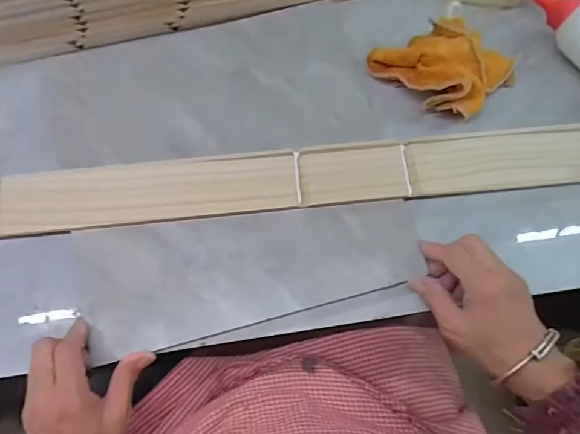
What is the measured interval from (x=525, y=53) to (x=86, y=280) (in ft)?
1.60

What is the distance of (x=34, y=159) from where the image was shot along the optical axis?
0.43 metres

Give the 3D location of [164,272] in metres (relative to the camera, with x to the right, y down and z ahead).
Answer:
(-0.114, 0.050, 0.394)

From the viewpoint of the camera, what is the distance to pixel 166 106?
42.3 cm

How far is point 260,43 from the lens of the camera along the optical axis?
45.0 centimetres

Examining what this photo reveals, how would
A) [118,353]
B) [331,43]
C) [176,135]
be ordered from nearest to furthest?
[118,353] → [176,135] → [331,43]

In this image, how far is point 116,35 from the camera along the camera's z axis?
0.44 metres

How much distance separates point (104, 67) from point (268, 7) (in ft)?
0.59

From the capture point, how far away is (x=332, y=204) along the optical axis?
0.40m

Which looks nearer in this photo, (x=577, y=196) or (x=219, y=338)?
(x=219, y=338)

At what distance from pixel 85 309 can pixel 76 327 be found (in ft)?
0.07

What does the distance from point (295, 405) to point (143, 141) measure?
277mm

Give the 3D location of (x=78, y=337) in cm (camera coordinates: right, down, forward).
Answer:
(-17.3, 9.9, 35.6)

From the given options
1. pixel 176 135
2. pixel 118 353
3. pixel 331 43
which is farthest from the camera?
pixel 331 43

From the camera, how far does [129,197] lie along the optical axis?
39.0 cm

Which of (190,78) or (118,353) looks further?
(190,78)

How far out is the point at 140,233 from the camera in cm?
40.4

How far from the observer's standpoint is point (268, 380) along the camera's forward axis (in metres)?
0.40

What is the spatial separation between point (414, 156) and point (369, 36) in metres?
0.15

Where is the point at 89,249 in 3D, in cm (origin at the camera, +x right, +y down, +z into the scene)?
(-18.5, 3.0, 40.0)

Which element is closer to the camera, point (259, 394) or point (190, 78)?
point (259, 394)

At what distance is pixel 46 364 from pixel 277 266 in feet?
0.65

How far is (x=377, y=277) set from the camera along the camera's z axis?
38.8 cm
